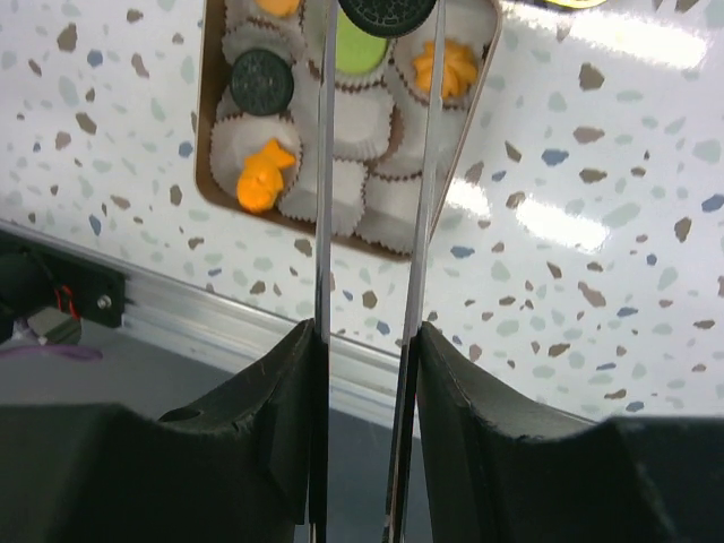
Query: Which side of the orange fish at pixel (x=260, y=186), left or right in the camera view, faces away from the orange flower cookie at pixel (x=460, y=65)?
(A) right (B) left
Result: B
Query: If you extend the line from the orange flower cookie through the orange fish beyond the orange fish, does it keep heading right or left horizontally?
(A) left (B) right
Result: A
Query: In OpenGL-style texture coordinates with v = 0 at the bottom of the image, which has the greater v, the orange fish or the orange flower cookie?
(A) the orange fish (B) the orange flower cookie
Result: B
